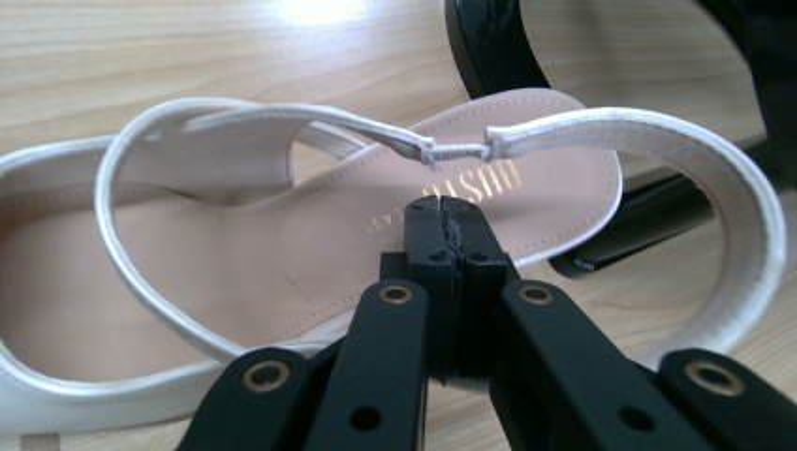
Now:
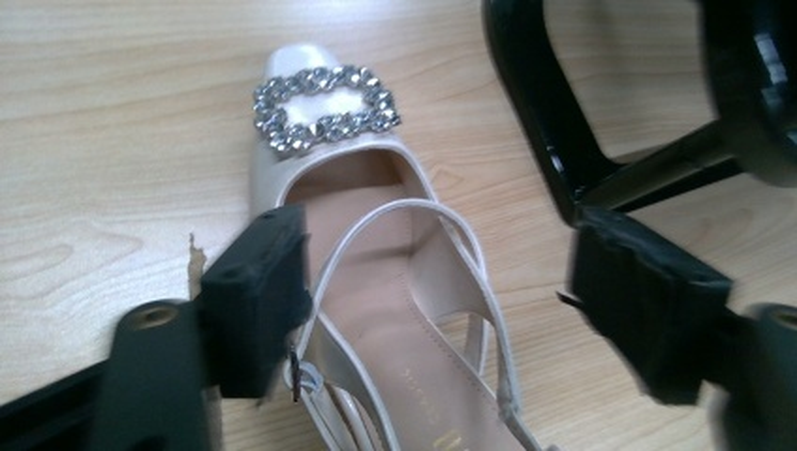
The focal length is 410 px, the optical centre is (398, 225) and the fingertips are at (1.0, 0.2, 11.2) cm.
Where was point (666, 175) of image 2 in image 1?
[671, 224]
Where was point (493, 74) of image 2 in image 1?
[461, 86]
